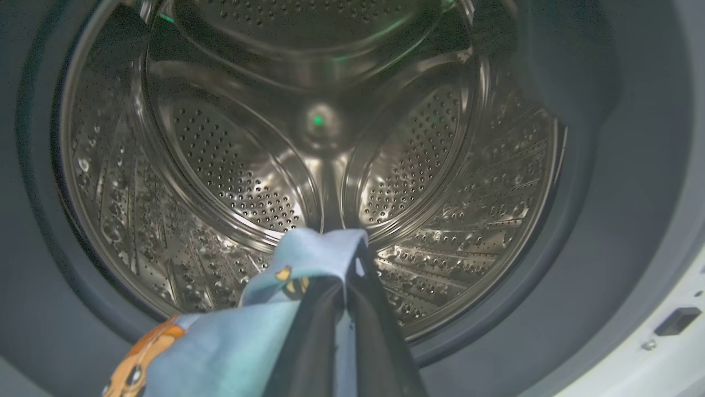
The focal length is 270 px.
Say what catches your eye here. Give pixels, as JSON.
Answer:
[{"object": "clothes", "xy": [308, 256]}]

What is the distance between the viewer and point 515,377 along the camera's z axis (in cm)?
16.8

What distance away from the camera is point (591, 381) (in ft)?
0.472
